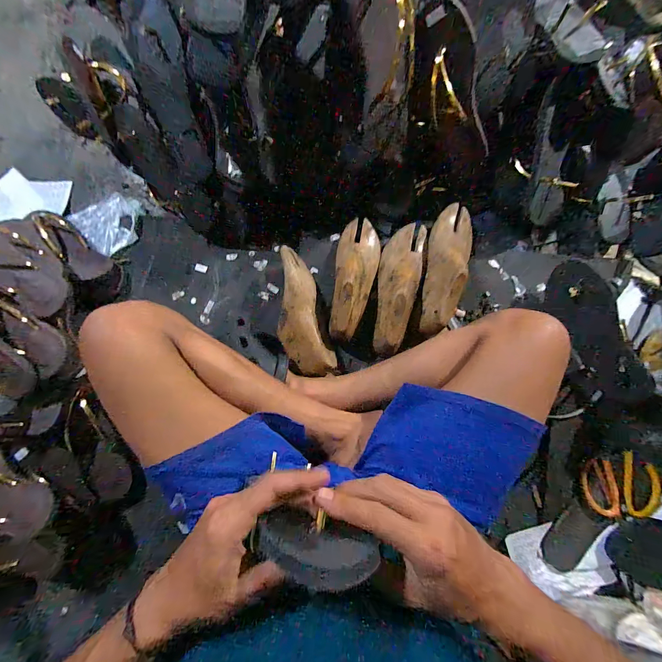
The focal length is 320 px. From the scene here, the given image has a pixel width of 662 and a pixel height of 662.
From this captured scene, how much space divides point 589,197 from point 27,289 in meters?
0.96

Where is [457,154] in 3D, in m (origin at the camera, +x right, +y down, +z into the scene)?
(0.212, -0.296, 0.540)

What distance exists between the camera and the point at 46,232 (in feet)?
1.96

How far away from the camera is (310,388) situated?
52.3cm

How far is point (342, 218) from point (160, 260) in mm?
366

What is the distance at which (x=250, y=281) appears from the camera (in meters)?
0.62

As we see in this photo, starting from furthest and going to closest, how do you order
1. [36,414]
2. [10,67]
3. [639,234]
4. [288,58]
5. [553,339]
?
[10,67] > [639,234] > [36,414] > [288,58] > [553,339]

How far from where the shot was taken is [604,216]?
1.850 ft

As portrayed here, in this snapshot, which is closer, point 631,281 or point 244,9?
point 244,9

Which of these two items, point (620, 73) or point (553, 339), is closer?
point (553, 339)

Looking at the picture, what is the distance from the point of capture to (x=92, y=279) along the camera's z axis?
59.3 centimetres

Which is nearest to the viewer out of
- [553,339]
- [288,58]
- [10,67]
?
[553,339]

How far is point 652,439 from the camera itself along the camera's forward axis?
0.53m

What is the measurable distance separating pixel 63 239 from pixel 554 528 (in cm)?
100.4

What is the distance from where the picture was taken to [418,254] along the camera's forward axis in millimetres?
571

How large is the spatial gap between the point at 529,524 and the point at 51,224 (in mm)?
1010

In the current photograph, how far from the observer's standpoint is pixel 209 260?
63.5 centimetres

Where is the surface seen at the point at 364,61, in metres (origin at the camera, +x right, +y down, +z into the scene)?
(0.049, -0.395, 0.472)

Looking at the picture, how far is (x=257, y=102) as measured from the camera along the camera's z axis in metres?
0.50

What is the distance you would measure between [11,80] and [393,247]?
4.129 feet

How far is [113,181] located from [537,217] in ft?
2.79

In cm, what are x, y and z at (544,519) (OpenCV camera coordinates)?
(35.5, 31.4, 53.6)
